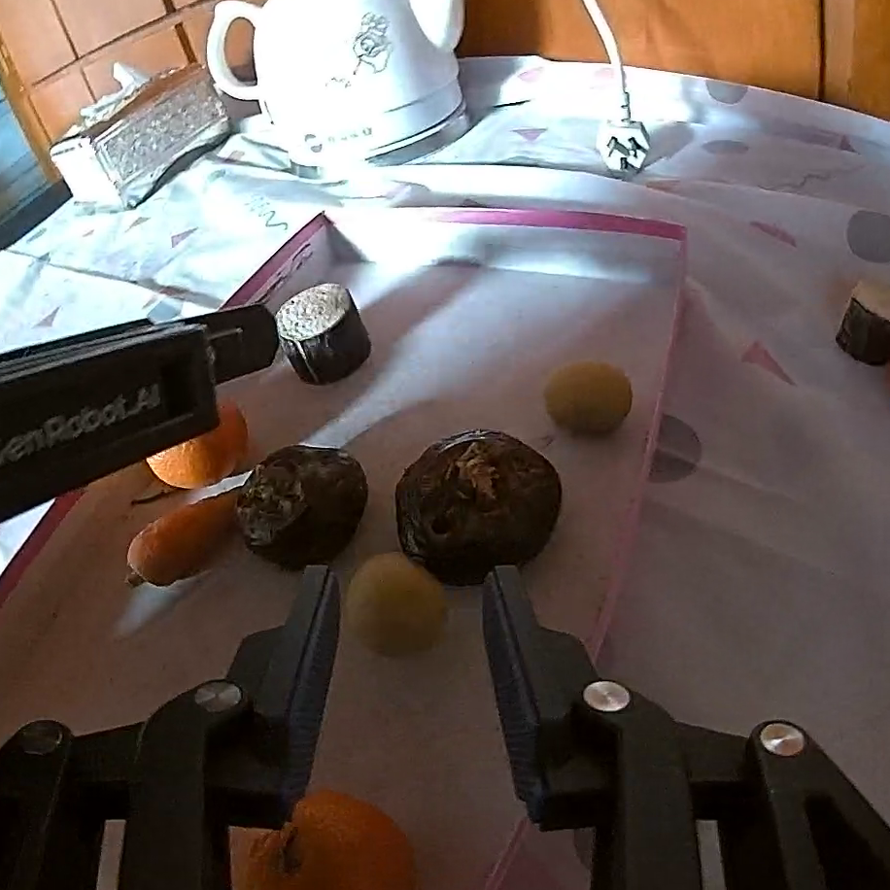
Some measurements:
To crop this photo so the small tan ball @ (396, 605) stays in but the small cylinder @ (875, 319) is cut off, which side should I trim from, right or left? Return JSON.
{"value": "right"}
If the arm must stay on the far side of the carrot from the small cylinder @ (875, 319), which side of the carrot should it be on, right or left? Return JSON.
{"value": "left"}
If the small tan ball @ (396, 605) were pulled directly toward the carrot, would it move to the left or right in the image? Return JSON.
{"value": "left"}
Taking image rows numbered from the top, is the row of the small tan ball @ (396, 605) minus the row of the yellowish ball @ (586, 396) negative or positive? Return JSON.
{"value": "positive"}
